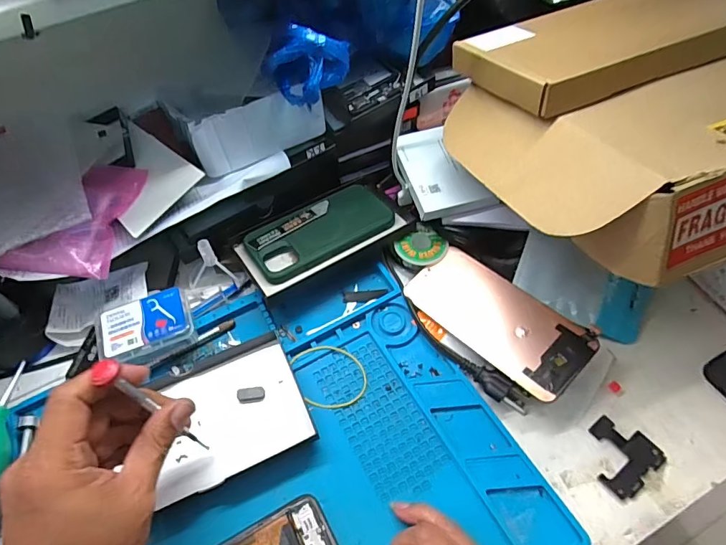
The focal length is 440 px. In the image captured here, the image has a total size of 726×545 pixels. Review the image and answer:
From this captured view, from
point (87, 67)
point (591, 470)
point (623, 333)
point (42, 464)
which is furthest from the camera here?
point (87, 67)

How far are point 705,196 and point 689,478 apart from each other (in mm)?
216

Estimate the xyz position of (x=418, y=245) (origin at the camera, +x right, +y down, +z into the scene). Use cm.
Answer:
(5.5, -2.7, 45.3)

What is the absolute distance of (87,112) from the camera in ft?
1.534

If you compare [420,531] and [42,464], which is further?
[420,531]

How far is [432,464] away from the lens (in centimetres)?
35.8

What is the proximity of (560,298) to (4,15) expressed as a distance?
0.462 metres

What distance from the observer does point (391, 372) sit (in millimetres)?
400

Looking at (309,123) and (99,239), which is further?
(309,123)

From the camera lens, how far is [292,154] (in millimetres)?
448

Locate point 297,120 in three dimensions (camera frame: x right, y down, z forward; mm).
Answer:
(-67, -151, 435)

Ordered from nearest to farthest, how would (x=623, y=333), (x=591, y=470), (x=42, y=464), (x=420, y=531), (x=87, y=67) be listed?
(x=42, y=464) → (x=420, y=531) → (x=591, y=470) → (x=623, y=333) → (x=87, y=67)

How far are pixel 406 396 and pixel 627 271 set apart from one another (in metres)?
0.193

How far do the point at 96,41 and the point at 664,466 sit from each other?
0.660 meters

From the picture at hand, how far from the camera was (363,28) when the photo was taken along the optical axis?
1.476 feet

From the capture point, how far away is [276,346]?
40.0 cm

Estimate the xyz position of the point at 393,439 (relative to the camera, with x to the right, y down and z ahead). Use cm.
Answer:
(2.4, 13.8, 36.8)

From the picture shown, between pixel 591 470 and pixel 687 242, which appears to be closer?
pixel 687 242

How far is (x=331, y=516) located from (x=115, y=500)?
162 mm

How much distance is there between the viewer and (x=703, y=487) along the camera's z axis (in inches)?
13.85

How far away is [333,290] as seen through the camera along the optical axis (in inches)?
17.68

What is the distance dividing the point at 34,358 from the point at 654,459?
545 millimetres

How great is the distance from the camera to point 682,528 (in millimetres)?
959
